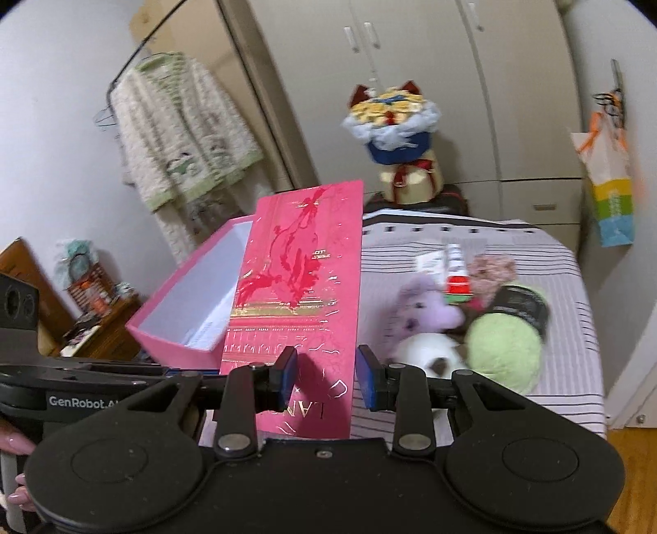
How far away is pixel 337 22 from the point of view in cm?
75.9

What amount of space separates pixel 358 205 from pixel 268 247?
6.7 centimetres

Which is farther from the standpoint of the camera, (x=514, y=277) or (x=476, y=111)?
(x=476, y=111)

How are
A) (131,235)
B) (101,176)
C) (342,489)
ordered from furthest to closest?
(131,235)
(101,176)
(342,489)

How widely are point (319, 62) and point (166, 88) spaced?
62.0cm

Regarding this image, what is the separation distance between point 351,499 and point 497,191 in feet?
3.863

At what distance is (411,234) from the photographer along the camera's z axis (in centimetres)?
54.0

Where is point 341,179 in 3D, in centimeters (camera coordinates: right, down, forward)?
(6.7, -42.7, 117.6)

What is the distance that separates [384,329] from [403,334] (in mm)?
58

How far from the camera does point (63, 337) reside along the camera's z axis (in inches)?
40.62

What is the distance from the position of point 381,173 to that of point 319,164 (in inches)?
13.52

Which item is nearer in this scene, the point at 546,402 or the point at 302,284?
the point at 302,284

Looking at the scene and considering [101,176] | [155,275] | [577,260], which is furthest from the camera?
[155,275]

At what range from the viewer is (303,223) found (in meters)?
0.205

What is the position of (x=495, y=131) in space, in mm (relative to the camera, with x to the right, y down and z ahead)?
(580, -525, 825)

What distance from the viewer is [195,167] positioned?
106.8 centimetres

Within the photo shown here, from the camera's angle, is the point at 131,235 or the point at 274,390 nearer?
the point at 274,390

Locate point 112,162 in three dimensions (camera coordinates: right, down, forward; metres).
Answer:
(-1.174, -0.686, 1.293)

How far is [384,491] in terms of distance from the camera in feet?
0.145

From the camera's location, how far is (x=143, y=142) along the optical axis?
0.902 meters

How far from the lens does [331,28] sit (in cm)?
78.1

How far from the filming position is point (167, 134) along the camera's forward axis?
0.965 meters

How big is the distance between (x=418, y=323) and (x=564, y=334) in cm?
18.6
